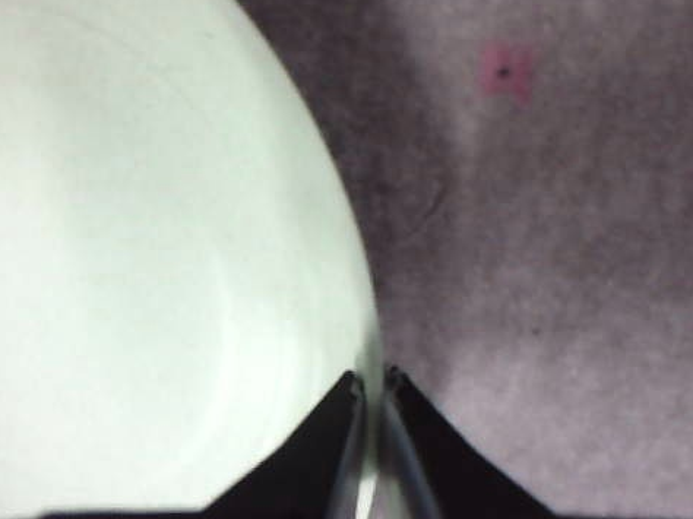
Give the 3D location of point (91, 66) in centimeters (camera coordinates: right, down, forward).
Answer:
(-5.6, -4.2, 14.8)

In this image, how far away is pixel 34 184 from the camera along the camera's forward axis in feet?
0.531

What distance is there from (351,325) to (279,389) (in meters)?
0.027

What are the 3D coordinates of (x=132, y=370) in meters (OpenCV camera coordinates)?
(-0.054, 0.028, 0.170)

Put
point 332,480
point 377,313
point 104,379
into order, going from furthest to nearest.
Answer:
point 104,379 > point 377,313 > point 332,480

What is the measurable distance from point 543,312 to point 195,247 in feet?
0.261

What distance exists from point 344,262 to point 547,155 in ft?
0.157

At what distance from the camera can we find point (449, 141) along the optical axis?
13.4 cm

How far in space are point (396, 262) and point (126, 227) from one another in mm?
65

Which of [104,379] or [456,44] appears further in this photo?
[104,379]

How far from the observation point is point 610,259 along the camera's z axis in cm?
13.1

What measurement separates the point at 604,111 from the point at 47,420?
0.159 metres

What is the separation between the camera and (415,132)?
0.136m

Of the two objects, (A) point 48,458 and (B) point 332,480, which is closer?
(B) point 332,480

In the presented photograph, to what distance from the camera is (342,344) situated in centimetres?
14.6

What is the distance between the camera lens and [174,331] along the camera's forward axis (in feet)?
0.534

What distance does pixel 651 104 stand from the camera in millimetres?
121

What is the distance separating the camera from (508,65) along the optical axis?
0.416ft

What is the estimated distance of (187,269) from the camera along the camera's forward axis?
0.513ft

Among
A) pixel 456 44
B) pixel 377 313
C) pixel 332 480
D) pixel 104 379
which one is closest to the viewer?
pixel 332 480

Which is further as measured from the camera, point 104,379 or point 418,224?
point 104,379

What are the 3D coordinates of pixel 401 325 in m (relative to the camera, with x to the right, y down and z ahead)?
(0.012, 0.015, 0.149)

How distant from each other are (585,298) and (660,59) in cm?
4.8
